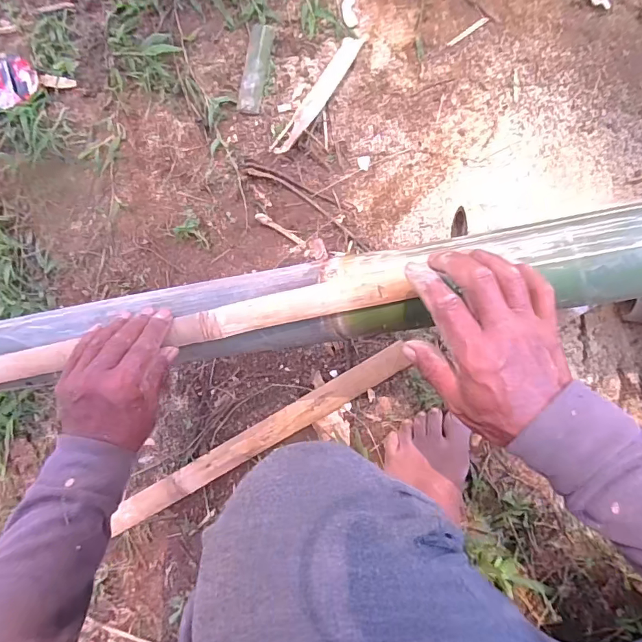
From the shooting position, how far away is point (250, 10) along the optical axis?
0.705 meters

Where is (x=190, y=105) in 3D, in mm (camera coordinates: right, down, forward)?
(-201, -332, 698)

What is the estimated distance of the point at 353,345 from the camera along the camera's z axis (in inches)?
24.24

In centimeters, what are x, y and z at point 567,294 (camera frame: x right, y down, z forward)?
(21.1, -2.3, 38.7)

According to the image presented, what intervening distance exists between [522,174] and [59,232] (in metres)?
0.695

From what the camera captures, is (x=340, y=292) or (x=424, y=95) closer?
(x=340, y=292)

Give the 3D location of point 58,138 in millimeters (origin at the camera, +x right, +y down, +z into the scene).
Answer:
(-422, -294, 729)

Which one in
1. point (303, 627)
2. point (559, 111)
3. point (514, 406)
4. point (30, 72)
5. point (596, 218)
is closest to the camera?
point (303, 627)

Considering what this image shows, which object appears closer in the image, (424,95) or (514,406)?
(514,406)

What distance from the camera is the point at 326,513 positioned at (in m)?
0.203

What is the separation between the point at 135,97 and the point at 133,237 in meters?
0.225

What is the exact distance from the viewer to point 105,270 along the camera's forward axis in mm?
699

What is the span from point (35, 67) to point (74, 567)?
782mm

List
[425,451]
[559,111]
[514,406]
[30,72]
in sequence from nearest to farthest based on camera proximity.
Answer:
1. [514,406]
2. [425,451]
3. [559,111]
4. [30,72]

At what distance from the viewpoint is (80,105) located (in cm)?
74.2

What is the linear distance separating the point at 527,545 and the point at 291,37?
0.785m

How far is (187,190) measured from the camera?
69.0 cm

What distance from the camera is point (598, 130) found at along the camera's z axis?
1.989ft

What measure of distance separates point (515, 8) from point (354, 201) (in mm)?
360

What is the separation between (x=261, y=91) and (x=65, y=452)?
56.4 cm

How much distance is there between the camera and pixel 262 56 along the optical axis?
2.273ft

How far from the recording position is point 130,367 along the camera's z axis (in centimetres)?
39.6

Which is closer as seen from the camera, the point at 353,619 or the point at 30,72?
the point at 353,619
